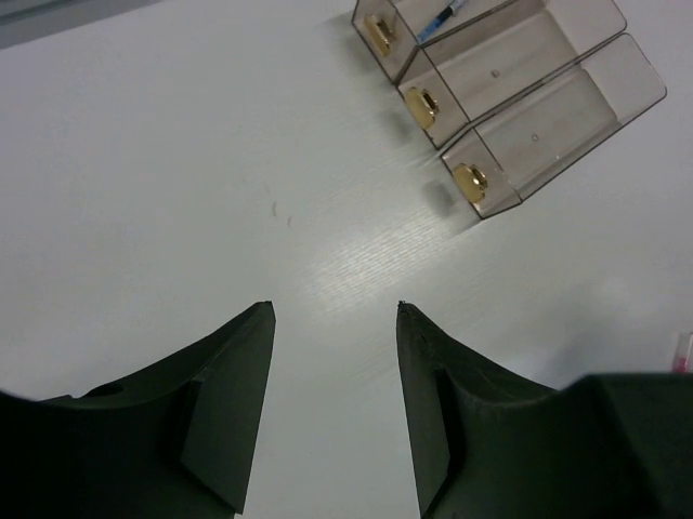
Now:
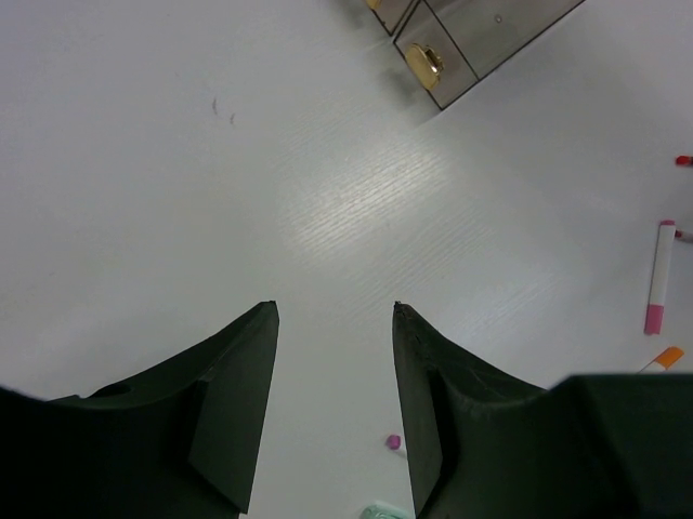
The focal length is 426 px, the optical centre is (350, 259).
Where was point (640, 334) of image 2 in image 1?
hidden
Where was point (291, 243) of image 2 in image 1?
[335, 341]
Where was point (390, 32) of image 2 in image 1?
[437, 147]
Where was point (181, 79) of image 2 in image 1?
[245, 182]
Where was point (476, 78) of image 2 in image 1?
[519, 198]
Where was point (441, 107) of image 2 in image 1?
[482, 217]
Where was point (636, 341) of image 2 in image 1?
hidden
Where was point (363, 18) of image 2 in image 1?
[412, 134]
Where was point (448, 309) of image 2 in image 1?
hidden
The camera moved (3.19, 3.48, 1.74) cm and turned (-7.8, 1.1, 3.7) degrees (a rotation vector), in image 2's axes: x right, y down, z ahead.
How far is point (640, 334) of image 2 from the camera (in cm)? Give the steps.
Same point in image 1: hidden, so can't triangulate
Estimated depth ≈ 44.0 cm
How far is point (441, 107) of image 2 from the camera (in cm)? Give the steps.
Same point in image 1: (482, 217)
Lens distortion: small
With the camera's turn undone = (482, 217) rotated by (7.8, -1.1, -3.7) degrees = (471, 149)
Parallax in y = 149 − 107 = 42 px
Pixels from centre = 149 − 259 = -110 px
Depth = (focal length × move down − pixels from centre × move ahead) / parallax = (426 × 3.48 − (-110) × 1.74) / 42 = (1482.48 − (-191.4)) / 42 = 1673.88 / 42 = 39.9 cm
